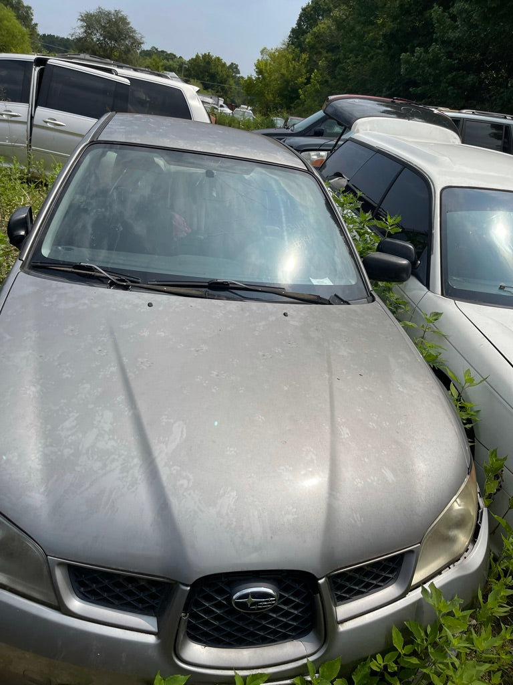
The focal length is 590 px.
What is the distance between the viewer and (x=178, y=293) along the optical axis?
243 cm

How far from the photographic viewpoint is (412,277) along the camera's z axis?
3664 millimetres

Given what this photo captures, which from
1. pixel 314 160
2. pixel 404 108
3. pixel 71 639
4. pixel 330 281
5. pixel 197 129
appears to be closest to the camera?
pixel 71 639

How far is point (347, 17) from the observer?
34469 mm

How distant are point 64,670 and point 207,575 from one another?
431 mm

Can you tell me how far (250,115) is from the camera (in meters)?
41.5

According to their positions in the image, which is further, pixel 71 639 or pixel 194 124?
pixel 194 124

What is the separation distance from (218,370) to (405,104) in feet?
19.2

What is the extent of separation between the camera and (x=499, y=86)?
62.2ft

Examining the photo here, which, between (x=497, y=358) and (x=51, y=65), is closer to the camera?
(x=497, y=358)

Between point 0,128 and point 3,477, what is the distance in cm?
682

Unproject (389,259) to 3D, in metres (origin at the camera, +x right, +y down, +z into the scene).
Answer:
(0.70, -0.44, 3.10)

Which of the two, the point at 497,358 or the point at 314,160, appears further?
the point at 314,160

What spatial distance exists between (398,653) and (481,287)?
7.53 feet

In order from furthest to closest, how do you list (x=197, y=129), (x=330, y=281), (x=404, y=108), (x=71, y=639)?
(x=404, y=108), (x=197, y=129), (x=330, y=281), (x=71, y=639)

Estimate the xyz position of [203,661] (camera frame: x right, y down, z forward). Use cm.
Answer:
(-14, 81, 150)

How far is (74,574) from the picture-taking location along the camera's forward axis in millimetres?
1496

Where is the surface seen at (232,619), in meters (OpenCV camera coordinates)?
(-0.06, 0.72, 1.53)

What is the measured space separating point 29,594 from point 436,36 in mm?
22202

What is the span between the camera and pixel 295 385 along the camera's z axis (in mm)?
2039

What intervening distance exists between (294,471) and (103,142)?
214 cm

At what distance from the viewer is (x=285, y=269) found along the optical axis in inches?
107

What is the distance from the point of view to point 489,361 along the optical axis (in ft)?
9.18
